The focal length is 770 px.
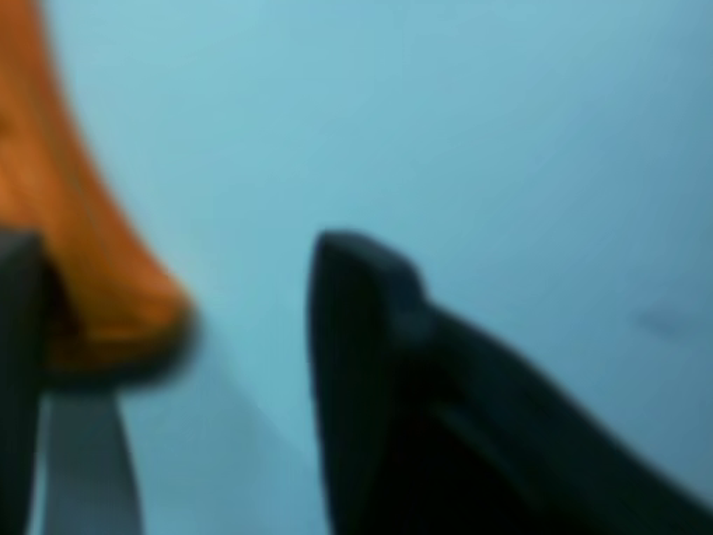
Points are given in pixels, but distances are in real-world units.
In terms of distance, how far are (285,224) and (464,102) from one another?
0.034m

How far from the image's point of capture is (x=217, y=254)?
13.8 centimetres

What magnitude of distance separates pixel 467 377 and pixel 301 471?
0.060 m

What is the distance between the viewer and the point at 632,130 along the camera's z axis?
0.126 m

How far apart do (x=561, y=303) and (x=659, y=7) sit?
4.4 cm

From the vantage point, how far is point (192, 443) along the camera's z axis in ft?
0.454

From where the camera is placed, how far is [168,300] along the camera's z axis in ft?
0.448

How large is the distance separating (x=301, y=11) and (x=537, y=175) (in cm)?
4.7

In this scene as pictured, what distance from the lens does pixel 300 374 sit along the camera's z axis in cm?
13.5

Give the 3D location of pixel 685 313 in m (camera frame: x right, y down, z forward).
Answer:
(0.045, 0.007, 0.124)

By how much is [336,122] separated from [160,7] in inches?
1.60

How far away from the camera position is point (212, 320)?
0.138 meters

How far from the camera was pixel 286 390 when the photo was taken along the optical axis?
135 millimetres

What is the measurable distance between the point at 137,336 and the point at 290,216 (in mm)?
35

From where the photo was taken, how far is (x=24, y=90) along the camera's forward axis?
0.132 m

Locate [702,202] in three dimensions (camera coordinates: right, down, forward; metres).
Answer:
(0.047, -0.009, 0.124)

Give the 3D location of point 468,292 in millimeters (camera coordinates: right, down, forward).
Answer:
(17, 4, 130)

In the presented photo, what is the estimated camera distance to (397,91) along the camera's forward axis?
133 mm
